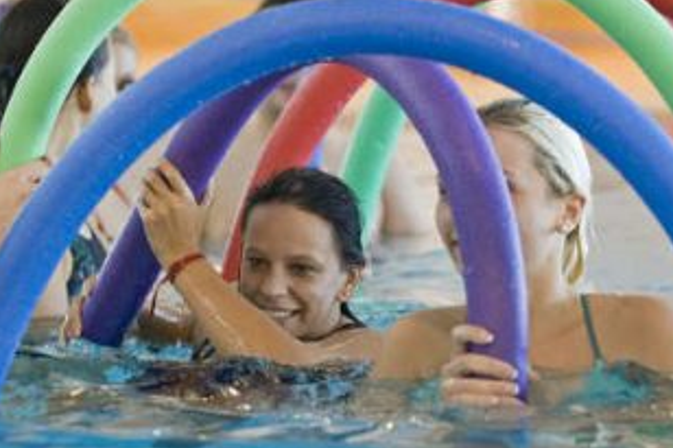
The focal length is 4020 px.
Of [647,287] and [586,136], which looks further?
[647,287]

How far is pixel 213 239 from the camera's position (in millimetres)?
12370

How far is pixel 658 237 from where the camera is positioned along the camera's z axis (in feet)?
46.2

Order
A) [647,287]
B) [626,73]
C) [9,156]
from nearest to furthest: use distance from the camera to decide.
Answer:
1. [9,156]
2. [647,287]
3. [626,73]

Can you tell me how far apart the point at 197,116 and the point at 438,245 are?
430cm

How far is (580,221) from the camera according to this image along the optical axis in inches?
324

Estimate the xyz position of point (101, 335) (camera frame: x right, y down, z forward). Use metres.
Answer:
(-0.53, 0.25, 9.13)

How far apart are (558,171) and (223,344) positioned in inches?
33.9

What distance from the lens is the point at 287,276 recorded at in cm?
882

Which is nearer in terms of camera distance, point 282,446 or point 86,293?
point 282,446

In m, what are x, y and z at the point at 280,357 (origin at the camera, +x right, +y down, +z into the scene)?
(-0.12, 0.28, 8.46)

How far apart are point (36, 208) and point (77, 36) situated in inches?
44.0

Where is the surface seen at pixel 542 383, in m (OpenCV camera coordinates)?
(0.41, 0.32, 8.02)

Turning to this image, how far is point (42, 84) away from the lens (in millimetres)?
8247

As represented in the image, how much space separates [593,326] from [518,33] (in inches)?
46.1

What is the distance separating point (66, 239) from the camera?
7224mm

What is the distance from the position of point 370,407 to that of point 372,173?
2812 mm

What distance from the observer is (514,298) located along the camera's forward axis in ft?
24.4

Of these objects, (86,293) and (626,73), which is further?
(626,73)

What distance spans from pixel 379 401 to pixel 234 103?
1.37 meters

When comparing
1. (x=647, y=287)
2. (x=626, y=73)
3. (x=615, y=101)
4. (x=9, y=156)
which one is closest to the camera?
(x=615, y=101)

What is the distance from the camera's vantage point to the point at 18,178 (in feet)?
26.9

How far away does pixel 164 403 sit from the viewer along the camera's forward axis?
810 cm
